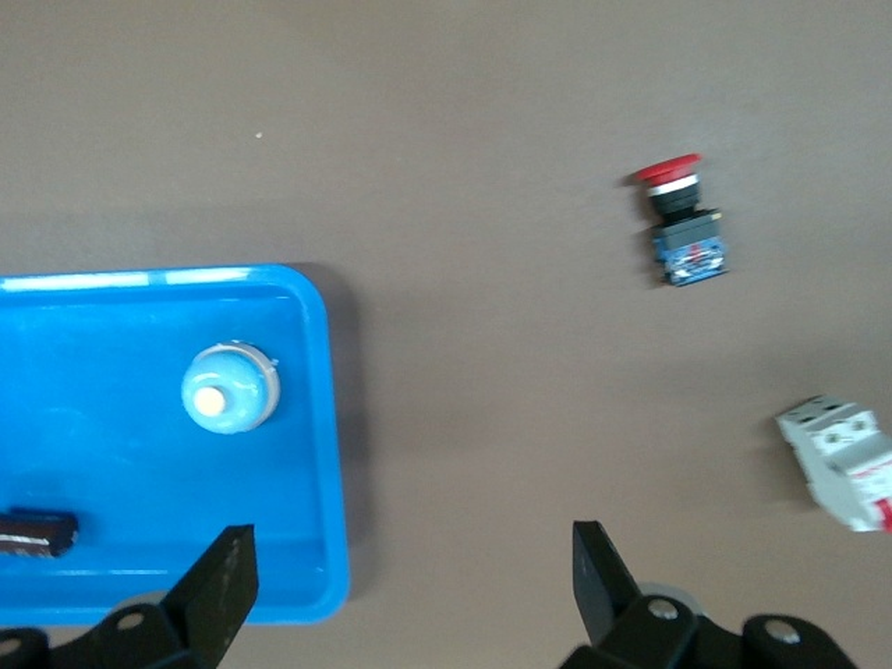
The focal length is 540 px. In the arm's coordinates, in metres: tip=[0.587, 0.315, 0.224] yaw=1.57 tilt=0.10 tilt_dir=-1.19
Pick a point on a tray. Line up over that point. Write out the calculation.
Tray: pixel (317, 417)
Spot straight below the gripper: (458, 372)
Gap right in the picture ≈ -0.095 m
Gap up in the picture ≈ -0.024 m
Picture right, in the arm's axes = (cos(yaw), sin(yaw)) = (cos(1.57), sin(1.57)) = (0.001, 1.000)
Picture up, in the arm's axes = (-sin(yaw), cos(yaw)) = (-1.000, 0.001)
Move = gap right * picture right + gap up * picture up = -0.095 * (0.001, 1.000) + (-0.024) * (-1.000, 0.001) = (0.024, -0.095) m
Goal = tip + move = (0.587, 0.315) + (0.024, -0.095) = (0.611, 0.220) m
Distance to move = sqrt(0.024^2 + (-0.095)^2) = 0.098 m
Lined up before moving (within 0.02 m)? 0.098 >= 0.02, so no
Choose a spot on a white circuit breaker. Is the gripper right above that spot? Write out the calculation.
White circuit breaker: pixel (842, 468)
Spot straight below the gripper: (458, 372)
Gap right in the picture ≈ 0.236 m
Gap up in the picture ≈ -0.048 m
Picture right, in the arm's axes = (cos(yaw), sin(yaw)) = (cos(1.57), sin(1.57)) = (0.001, 1.000)
Picture up, in the arm's axes = (-sin(yaw), cos(yaw)) = (-1.000, 0.001)
Move = gap right * picture right + gap up * picture up = 0.236 * (0.001, 1.000) + (-0.048) * (-1.000, 0.001) = (0.048, 0.236) m
Goal = tip + move = (0.587, 0.315) + (0.048, 0.236) = (0.635, 0.551) m
Distance to move = sqrt(0.048^2 + 0.236^2) = 0.241 m
Lined up (within 0.02 m)? 0.241 >= 0.02, so no
